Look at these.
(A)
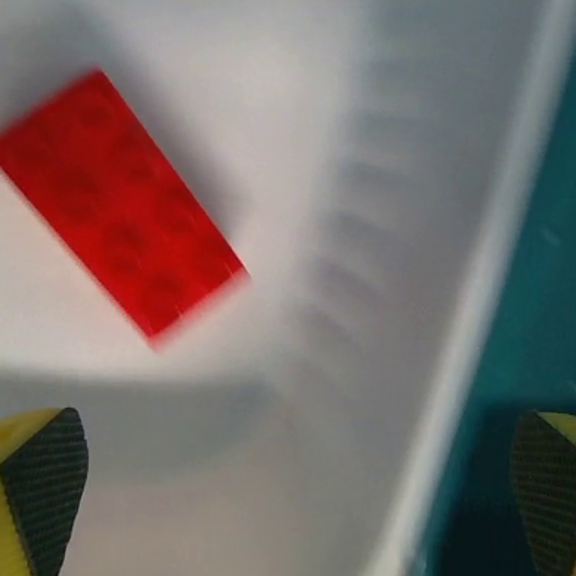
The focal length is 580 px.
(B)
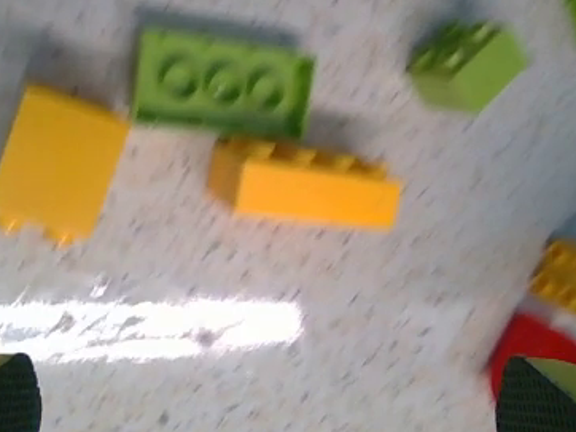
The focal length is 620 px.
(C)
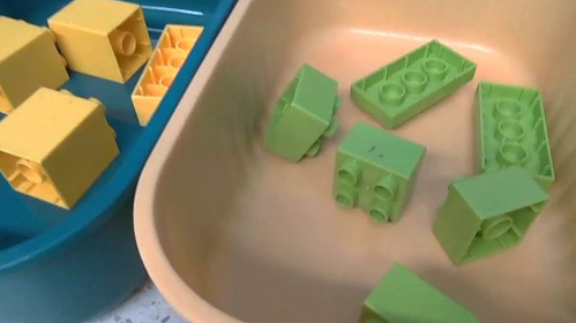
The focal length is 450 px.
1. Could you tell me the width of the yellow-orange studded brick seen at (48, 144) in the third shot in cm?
I'd estimate 5.3 cm.
